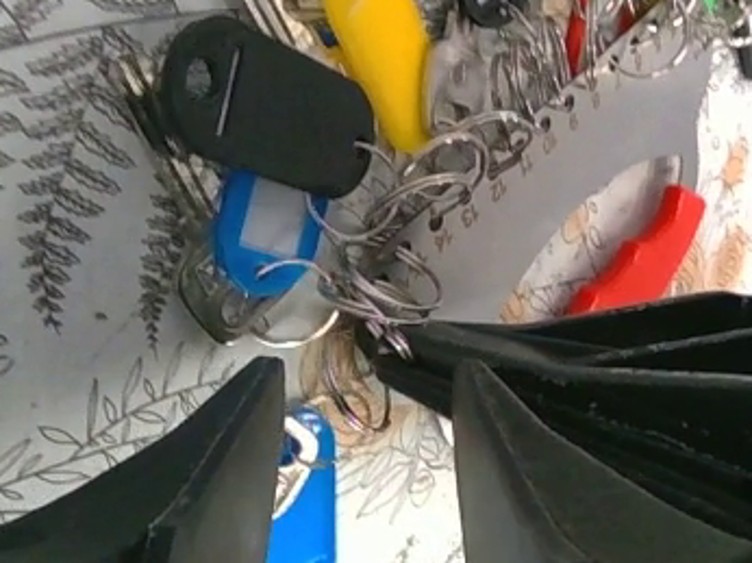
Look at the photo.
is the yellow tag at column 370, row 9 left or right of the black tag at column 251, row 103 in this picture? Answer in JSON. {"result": "right"}
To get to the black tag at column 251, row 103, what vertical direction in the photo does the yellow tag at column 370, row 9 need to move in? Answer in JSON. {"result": "down"}
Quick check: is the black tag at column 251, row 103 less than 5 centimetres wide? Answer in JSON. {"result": true}
